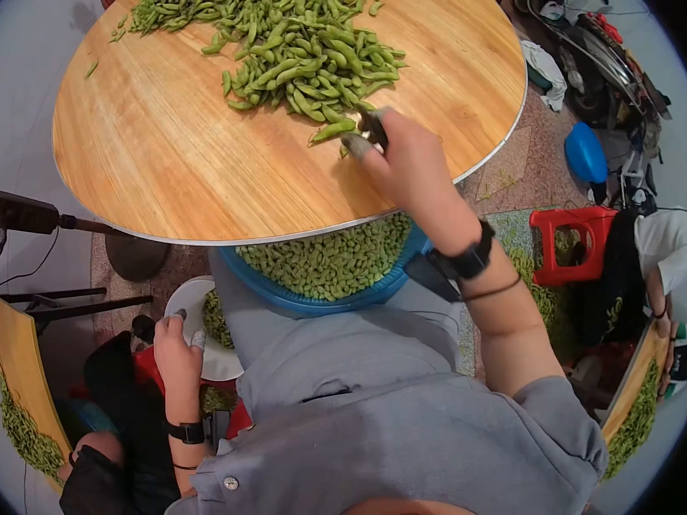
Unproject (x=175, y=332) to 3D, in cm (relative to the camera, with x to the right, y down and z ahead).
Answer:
(-24.6, 11.4, 32.1)

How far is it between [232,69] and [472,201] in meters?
1.124

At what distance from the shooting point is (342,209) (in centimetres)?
29.3

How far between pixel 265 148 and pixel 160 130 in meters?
0.170

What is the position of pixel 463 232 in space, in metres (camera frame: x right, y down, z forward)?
(0.112, -0.022, 0.227)

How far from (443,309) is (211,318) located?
801mm

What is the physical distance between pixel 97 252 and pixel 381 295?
4.763 ft

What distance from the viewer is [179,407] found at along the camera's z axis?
0.268 meters

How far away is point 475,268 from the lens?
240mm

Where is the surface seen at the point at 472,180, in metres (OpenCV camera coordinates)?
(0.622, -0.357, 1.115)

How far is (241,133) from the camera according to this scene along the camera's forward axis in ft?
0.924

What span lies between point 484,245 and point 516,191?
1.249 metres

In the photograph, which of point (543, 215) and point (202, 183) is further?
point (543, 215)

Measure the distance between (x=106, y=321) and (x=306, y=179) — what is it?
4.809ft

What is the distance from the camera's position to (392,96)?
0.301 meters

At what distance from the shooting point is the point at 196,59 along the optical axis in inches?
10.86

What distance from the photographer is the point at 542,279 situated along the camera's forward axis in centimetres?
104.2

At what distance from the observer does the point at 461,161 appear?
1.015 ft

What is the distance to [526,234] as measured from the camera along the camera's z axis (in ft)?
3.732
